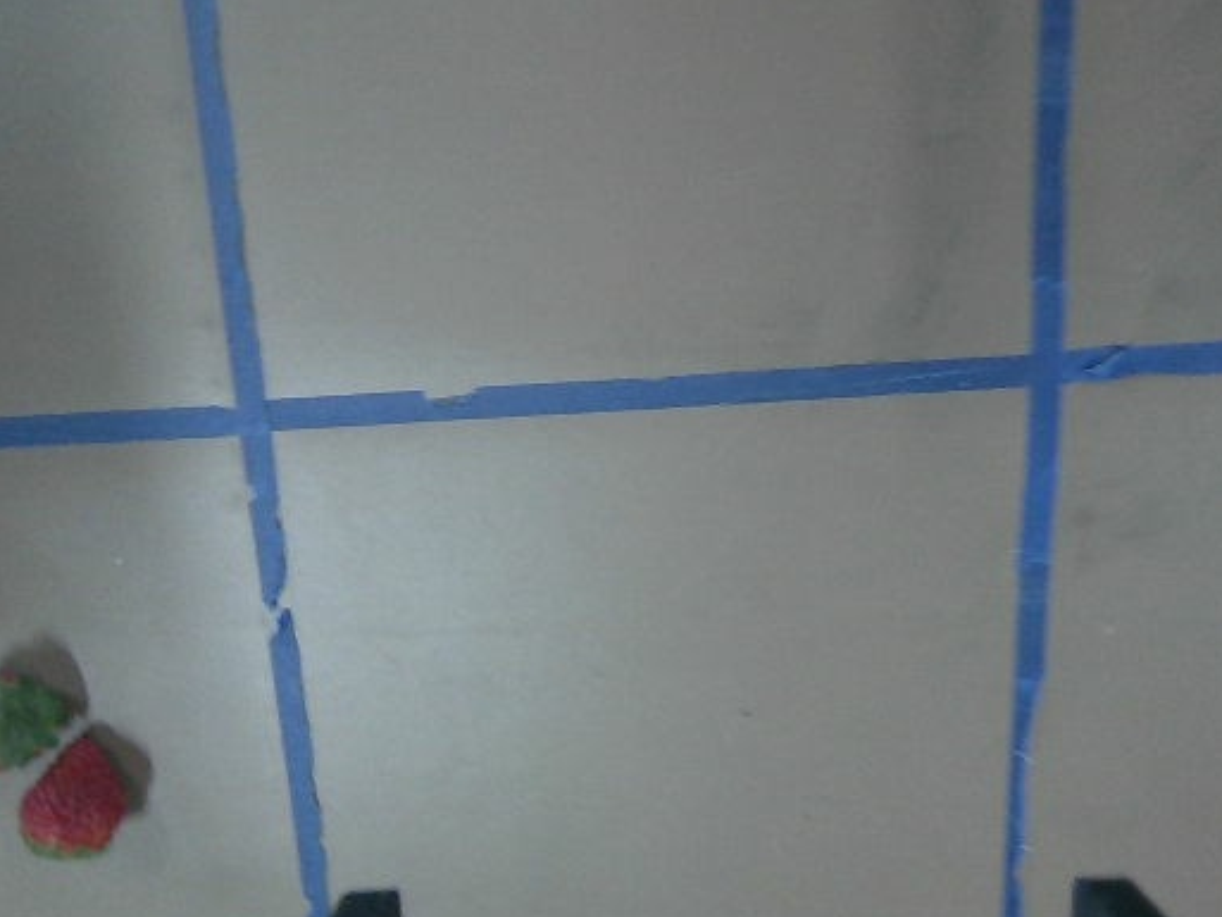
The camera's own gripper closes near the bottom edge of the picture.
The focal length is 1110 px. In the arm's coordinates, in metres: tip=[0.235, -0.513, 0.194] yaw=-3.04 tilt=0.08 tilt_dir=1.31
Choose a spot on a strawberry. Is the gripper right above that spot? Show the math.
Strawberry: at (75, 808)
Going straight down, the gripper lands at: (707, 580)
Error right in the image ≈ -0.205 m
Error up in the image ≈ -0.069 m
Image right, in the arm's axes = (cos(yaw), sin(yaw)) = (cos(-3.04), sin(-3.04)) = (-0.995, -0.101)
Image up, in the arm's axes = (-sin(yaw), cos(yaw)) = (0.101, -0.995)
Move = error right × image right + error up × image up = -0.205 × (-0.995, -0.101) + (-0.069) × (0.101, -0.995) = (0.197, 0.089) m
Target = tip + move = (0.235, -0.513) + (0.197, 0.089) = (0.432, -0.424) m
Distance to move = √(0.197² + 0.089²) = 0.216 m
Lined up (within 0.02 m)? 0.216 ≥ 0.02, so no
